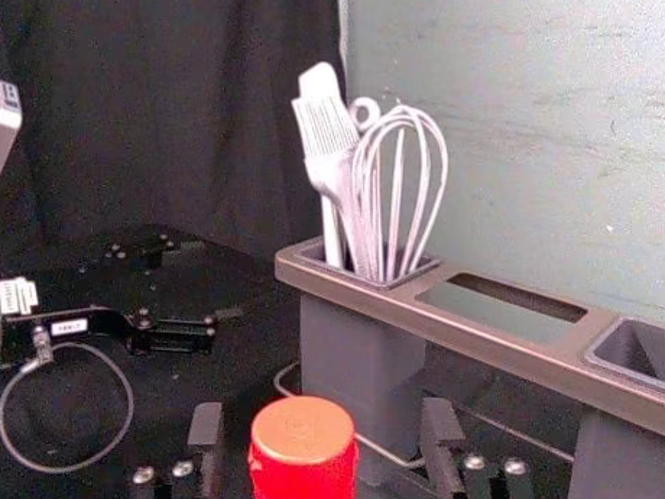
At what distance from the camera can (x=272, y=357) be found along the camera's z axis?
521 mm

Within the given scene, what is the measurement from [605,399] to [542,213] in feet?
2.054

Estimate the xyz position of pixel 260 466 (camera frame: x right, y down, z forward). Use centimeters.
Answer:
(-1.9, 5.8, 15.4)

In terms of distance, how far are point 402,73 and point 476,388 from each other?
1.700ft

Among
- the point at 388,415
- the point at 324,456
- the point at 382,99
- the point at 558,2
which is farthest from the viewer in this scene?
the point at 382,99

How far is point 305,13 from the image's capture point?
85.5 centimetres

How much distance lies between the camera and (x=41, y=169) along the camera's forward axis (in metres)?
0.737

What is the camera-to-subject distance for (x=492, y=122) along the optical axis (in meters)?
0.803

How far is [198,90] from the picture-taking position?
827mm

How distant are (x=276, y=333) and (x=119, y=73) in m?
0.449

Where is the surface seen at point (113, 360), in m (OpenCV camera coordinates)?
(-0.194, 0.099, 0.496)

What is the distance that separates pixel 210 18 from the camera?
0.795 m

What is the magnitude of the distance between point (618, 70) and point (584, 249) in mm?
230

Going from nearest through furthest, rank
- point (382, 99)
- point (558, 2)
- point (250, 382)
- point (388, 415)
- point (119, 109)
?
point (388, 415)
point (250, 382)
point (558, 2)
point (119, 109)
point (382, 99)

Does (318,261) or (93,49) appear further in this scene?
(93,49)

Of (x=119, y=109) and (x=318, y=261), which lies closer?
(x=318, y=261)

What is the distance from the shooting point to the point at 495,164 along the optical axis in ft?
2.682

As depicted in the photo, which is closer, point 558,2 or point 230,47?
point 558,2

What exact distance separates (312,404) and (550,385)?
10.1 centimetres

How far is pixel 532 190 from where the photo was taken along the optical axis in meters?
0.795

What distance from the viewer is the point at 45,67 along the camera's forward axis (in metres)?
0.697

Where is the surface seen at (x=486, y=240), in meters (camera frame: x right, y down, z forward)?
(0.224, -0.014, 0.859)

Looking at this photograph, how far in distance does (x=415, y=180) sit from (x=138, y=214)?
0.436m
